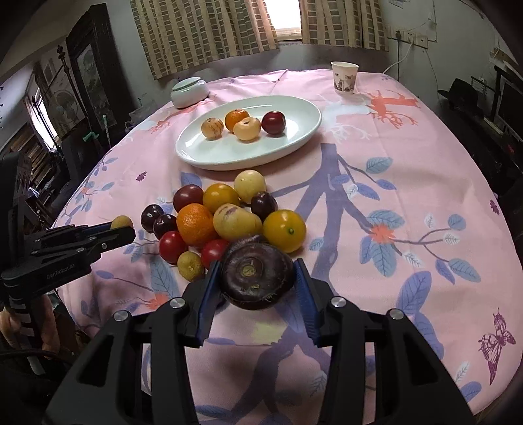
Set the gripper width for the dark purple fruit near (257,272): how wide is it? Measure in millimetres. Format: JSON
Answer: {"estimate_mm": 40}
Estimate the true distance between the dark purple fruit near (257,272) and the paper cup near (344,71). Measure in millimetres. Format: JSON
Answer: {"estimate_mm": 508}
